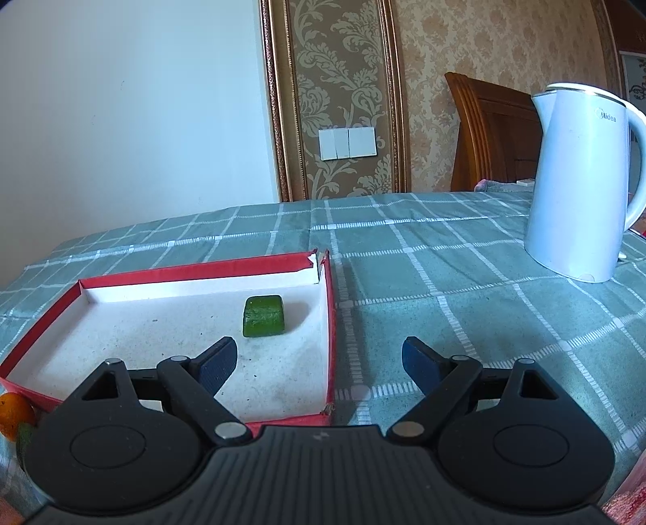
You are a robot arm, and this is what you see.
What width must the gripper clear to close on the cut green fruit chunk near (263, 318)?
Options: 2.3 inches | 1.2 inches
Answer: 1.2 inches
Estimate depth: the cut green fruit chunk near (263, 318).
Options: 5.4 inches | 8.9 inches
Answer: 8.9 inches
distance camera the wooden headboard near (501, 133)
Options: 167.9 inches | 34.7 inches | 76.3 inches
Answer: 34.7 inches
